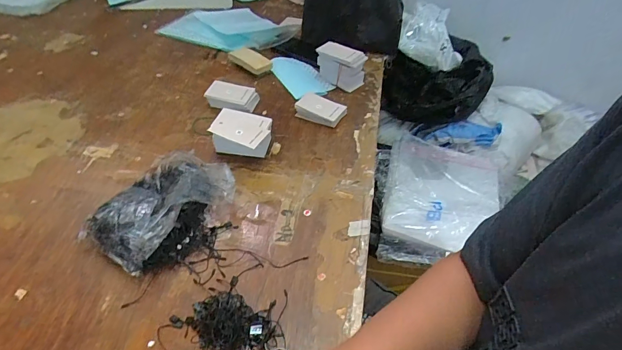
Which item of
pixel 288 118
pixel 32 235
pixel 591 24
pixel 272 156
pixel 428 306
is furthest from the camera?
pixel 591 24

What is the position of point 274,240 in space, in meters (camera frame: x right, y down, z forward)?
(-0.047, 0.084, 0.458)

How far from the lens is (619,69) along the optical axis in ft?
4.814

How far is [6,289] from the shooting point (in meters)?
0.398

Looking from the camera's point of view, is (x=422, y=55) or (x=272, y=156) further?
(x=422, y=55)

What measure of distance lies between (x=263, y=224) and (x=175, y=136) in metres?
0.241

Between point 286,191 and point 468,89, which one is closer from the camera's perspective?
point 286,191

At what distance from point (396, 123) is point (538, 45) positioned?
697 mm

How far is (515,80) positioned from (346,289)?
1408mm

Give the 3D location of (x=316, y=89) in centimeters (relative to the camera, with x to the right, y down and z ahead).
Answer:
(1.1, -17.1, 71.2)

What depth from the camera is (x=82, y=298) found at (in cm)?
39.6

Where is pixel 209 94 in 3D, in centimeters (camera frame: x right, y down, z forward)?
(-18.5, -14.8, 65.2)

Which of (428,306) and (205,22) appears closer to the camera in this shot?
(428,306)

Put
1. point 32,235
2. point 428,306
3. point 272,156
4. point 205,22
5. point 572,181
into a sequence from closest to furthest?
point 572,181 < point 428,306 < point 32,235 < point 272,156 < point 205,22

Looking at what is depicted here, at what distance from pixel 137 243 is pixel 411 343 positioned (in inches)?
10.59

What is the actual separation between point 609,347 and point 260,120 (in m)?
0.473

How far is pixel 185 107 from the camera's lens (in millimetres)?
654

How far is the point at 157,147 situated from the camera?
1.883 ft

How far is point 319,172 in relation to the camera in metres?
0.551

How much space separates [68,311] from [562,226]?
18.67 inches

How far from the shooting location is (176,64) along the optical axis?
76.8 cm

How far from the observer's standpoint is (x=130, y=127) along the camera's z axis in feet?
1.993

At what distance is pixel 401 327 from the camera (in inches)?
12.15
